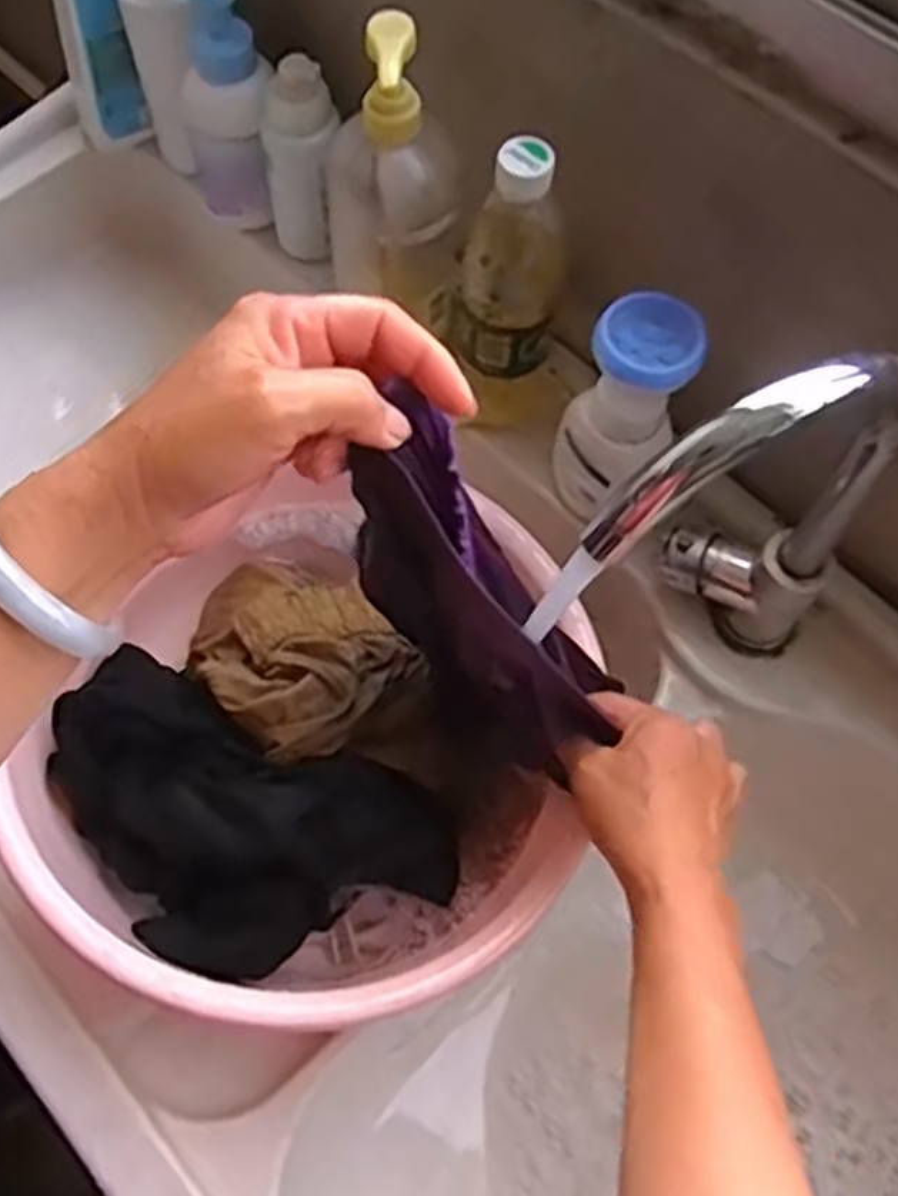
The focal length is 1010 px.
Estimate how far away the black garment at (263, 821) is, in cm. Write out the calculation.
Edges: (52, 713), (450, 903)
Physical size ≈ 26.5 cm
Size in the image = √((450 − 52)² + (903 − 713)²) = 441 px
Depth = focal length × physical size ÷ size in the image = 1010 × 26.5 ÷ 441 = 60.7 cm
